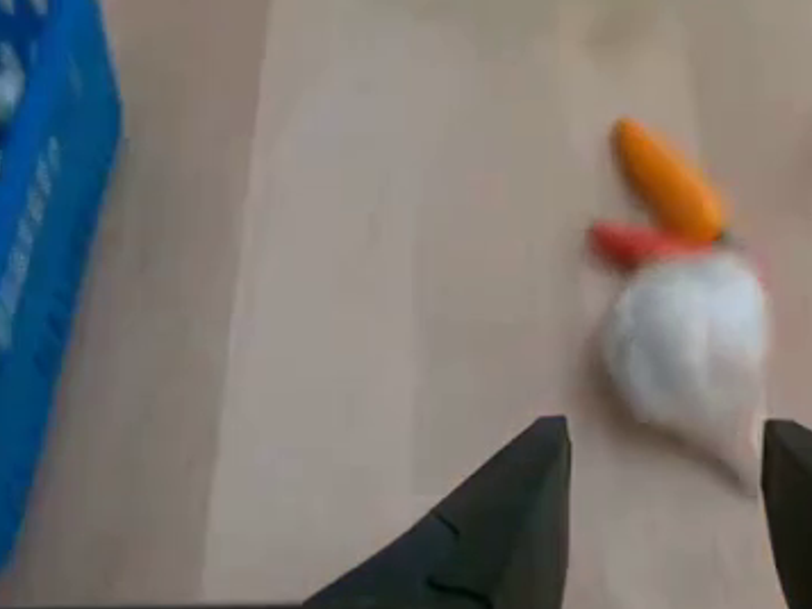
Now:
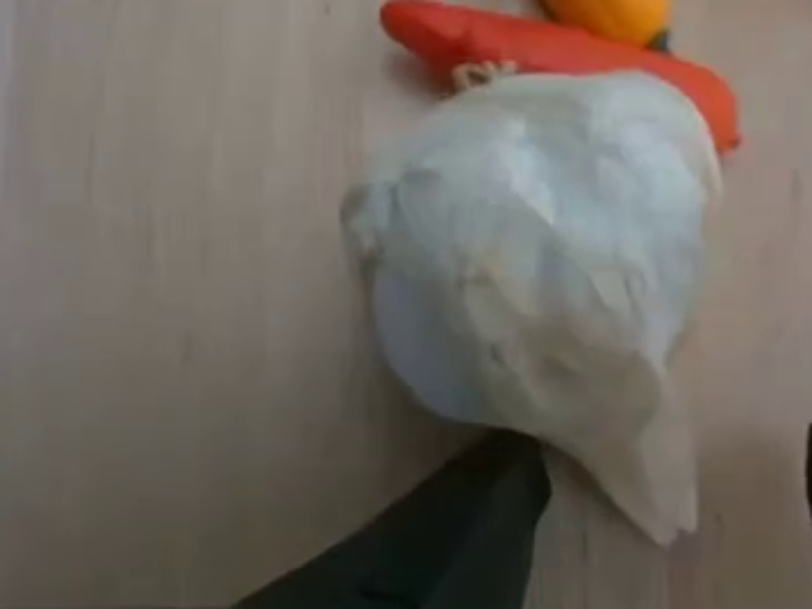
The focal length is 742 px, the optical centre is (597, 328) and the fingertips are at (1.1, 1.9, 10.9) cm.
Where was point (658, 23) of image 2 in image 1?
[722, 224]
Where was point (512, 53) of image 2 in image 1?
[658, 248]
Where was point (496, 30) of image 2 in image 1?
[649, 236]
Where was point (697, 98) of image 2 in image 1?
[750, 265]
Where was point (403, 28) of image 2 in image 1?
[607, 233]
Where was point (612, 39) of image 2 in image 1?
[701, 230]
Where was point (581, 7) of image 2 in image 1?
[685, 219]
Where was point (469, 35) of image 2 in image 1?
[637, 240]
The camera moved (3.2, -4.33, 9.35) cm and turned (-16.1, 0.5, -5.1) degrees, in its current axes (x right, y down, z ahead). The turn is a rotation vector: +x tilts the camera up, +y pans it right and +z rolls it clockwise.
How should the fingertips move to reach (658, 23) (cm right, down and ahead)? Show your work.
Same point in image 1: (722, 224)
Lens distortion: small
With the camera's turn undone = (722, 224) rotated by (16.1, -0.5, 5.1) degrees = (745, 10)
Disparity in x = 745 - 658 = 87 px
Pixels from centre = 745 - 597 = 148 px
Depth = (focal length · move right - pixels from centre · move ahead) / disparity = (742 · 3.2 - 148 · 9.35) / 87 = (2374.4 - 1383.8) / 87 = 990.6 / 87 = 11.4 cm
Right of the camera = (x - centre x) · depth / focal length = (658 - 597) · 11.4 / 742 = 0.9 cm
Down from the camera = (y - centre y) · depth / focal length = (23 - 328) · 11.4 / 742 = -4.7 cm
From the fingertips = (right, down, depth) - fingertips = (0.9, -4.7, 11.4) - (1.1, 1.9, 10.9) = (-0.2, -6.6, 0.5) cm
Between the fingers? no
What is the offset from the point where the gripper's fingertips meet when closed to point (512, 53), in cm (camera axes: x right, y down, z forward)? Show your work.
Same point in image 1: (658, 248)
Lens distortion: small
With the camera's turn undone = (658, 248) rotated by (16.1, -0.5, 5.1) degrees = (673, 31)
Disparity in x = 673 - 512 = 161 px
Pixels from centre = 673 - 597 = 76 px
Depth = (focal length · move right - pixels from centre · move ahead) / disparity = (742 · 3.2 - 76 · 9.35) / 161 = (2374.4 - 710.6) / 161 = 1663.8 / 161 = 10.3 cm
Right of the camera = (x - centre x) · depth / focal length = (512 - 597) · 10.3 / 742 = -1.2 cm
Down from the camera = (y - centre y) · depth / focal length = (53 - 328) · 10.3 / 742 = -3.8 cm
From the fingertips = (right, down, depth) - fingertips = (-1.2, -3.8, 10.3) - (1.1, 1.9, 10.9) = (-2.3, -5.7, -0.6) cm
Between the fingers? no
